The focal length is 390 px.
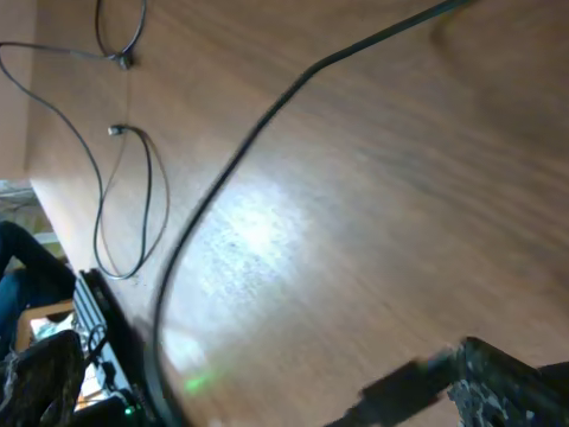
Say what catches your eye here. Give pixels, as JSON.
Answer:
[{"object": "black cord", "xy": [251, 141]}]

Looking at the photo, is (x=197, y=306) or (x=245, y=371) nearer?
(x=245, y=371)

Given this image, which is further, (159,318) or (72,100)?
(72,100)

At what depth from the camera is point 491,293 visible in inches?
6.78

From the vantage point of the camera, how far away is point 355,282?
0.221 m

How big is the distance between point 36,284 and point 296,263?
59.70 inches

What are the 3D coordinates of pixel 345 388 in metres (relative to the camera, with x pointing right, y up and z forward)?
(0.036, -0.104, 0.230)

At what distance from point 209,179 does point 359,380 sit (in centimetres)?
18.3

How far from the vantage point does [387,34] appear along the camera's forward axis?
7.75 inches

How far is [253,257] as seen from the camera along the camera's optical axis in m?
0.279

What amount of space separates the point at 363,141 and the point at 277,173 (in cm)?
6.7

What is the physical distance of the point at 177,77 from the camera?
1.086ft

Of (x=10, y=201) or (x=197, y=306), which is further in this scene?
(x=10, y=201)

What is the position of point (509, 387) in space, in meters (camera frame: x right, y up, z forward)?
(0.043, -0.034, 0.075)

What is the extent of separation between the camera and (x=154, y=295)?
384mm

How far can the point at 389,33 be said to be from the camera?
7.71 inches

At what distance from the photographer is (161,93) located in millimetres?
350

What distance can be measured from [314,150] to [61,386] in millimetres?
182
